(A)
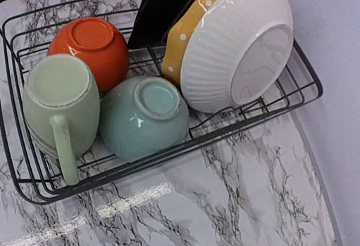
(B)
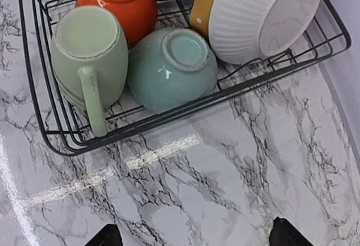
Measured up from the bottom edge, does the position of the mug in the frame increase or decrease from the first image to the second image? Increase.
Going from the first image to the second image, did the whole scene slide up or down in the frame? Up.
